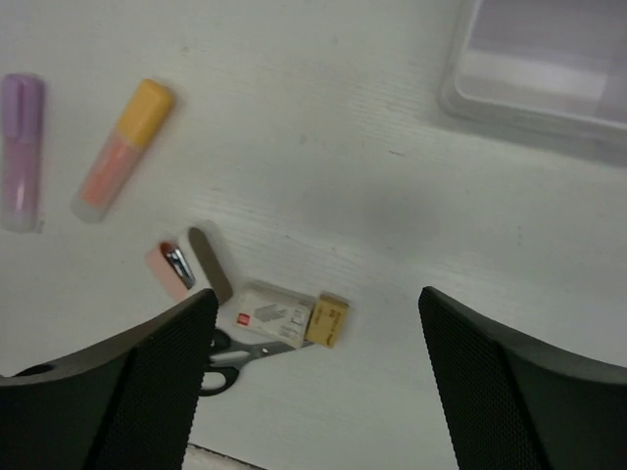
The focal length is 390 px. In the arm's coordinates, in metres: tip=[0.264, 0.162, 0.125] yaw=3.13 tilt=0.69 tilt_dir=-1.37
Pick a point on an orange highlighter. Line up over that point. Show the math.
Orange highlighter: pixel (151, 103)
Going straight down, the gripper lands at: (350, 232)
Offset right in the image: about -0.130 m
Offset up in the image: about 0.085 m
Image right, in the arm's axes = (cos(yaw), sin(yaw)) = (cos(3.13), sin(3.13)) = (-1.000, 0.012)
Image up, in the arm's axes = (-sin(yaw), cos(yaw)) = (-0.012, -1.000)
Move = offset right * image right + offset up * image up = -0.130 * (-1.000, 0.012) + 0.085 * (-0.012, -1.000) = (0.129, -0.087) m
Goal = tip + move = (0.264, 0.162) + (0.129, -0.087) = (0.393, 0.075) m
Length of the move = sqrt(0.129^2 + (-0.087)^2) = 0.156 m
Lined up before moving (within 0.02 m)? 0.156 >= 0.02, so no
